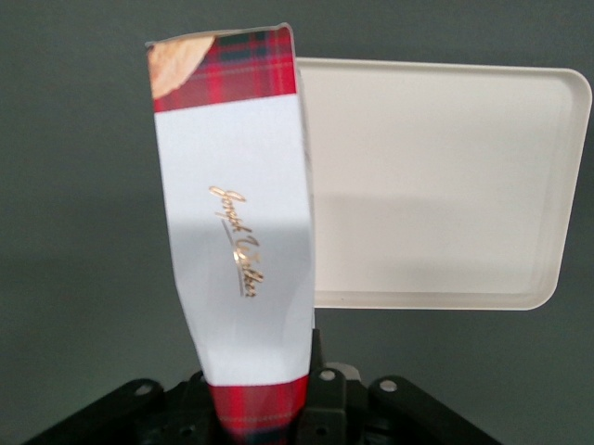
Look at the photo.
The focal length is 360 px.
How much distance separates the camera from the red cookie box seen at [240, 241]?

about 9.3 centimetres

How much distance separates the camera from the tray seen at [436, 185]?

about 40.3 centimetres

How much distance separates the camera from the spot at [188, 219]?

about 9.4 centimetres

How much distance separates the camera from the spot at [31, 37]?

about 35.8 centimetres

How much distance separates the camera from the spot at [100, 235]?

about 40.2 centimetres

